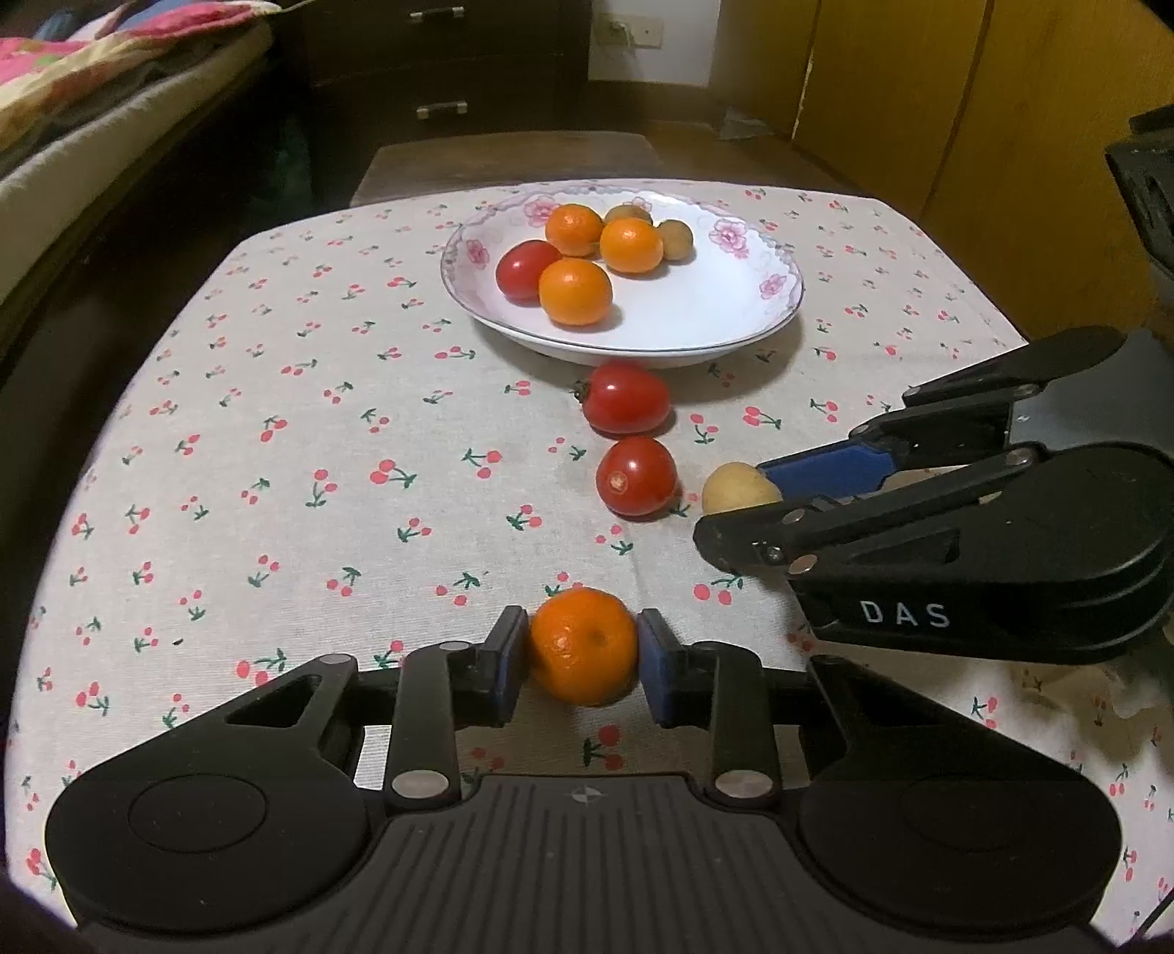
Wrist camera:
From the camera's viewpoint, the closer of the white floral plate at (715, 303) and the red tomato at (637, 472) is the red tomato.
